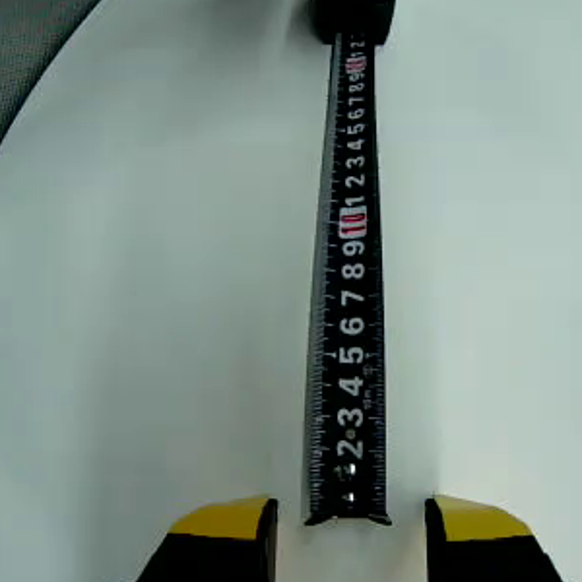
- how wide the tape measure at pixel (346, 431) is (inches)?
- roughly 0.9 inches
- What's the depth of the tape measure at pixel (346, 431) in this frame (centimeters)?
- roughly 11.8 centimeters
